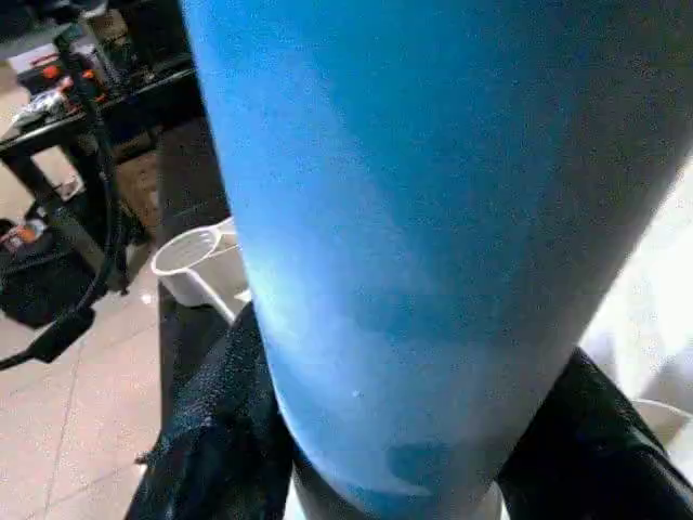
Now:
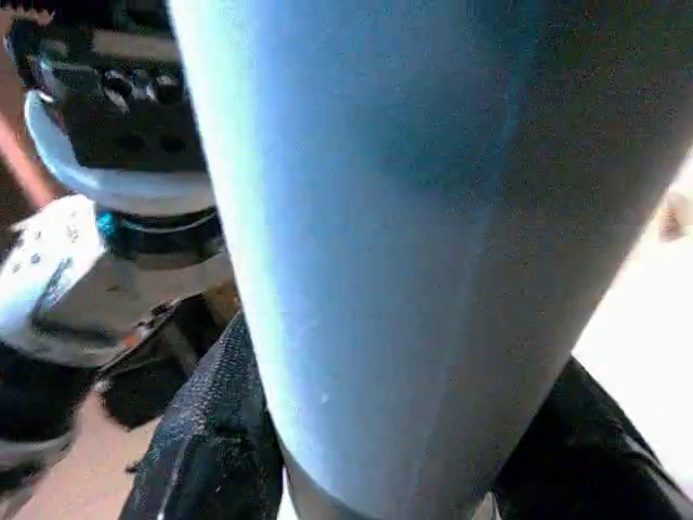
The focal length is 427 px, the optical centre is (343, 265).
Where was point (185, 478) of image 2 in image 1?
on the gripper
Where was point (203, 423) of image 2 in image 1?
on the gripper
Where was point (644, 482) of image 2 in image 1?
on the gripper
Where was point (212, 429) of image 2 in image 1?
on the gripper
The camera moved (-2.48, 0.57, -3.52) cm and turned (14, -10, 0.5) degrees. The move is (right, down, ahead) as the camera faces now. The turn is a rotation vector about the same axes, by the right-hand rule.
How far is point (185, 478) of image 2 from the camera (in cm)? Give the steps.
Same point in image 1: it moves with the camera, so can't triangulate
Depth by eye ≈ 6.1 cm
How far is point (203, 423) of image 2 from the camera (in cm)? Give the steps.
Same point in image 1: it moves with the camera, so can't triangulate
Depth by eye ≈ 6.8 cm
